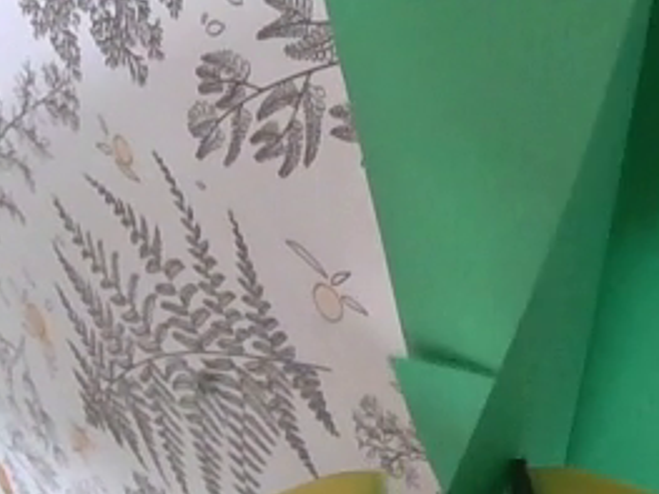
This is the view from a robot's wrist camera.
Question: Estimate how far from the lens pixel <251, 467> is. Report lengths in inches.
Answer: 9.6 inches

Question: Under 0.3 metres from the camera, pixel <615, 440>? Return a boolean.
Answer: True

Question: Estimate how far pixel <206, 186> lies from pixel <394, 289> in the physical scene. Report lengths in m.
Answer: 0.057 metres

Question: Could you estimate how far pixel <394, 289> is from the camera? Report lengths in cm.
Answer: 16.4 centimetres

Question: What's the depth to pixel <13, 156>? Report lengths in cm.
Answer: 29.3 centimetres

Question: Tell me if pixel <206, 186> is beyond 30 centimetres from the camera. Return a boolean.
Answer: False

